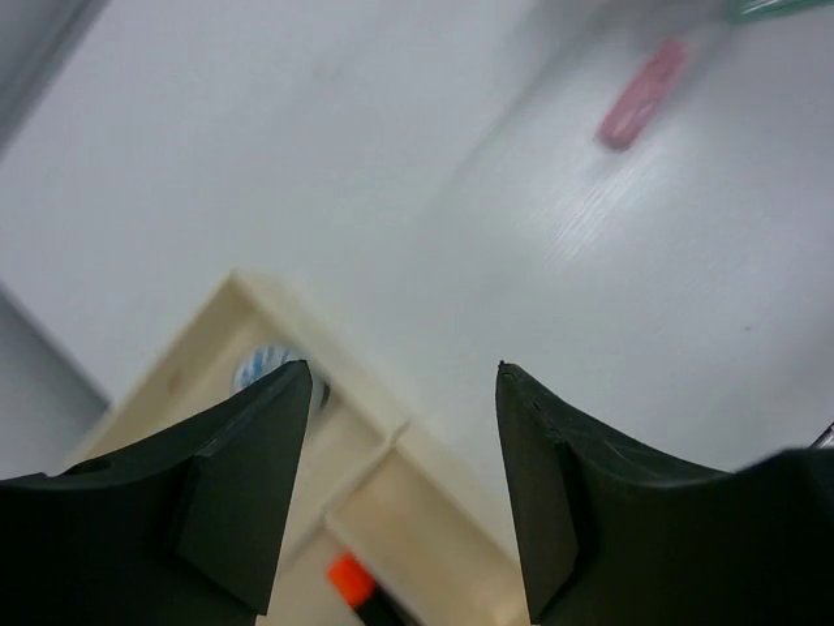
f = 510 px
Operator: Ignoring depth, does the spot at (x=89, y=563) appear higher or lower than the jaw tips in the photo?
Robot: The spot at (x=89, y=563) is lower in the photo.
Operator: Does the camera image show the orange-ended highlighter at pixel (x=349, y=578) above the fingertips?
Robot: No.
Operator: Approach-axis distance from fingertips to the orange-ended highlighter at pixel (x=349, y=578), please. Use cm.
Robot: Looks like 1.6 cm.
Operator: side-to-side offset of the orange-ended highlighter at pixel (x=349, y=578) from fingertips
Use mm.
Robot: It's 50 mm to the left.
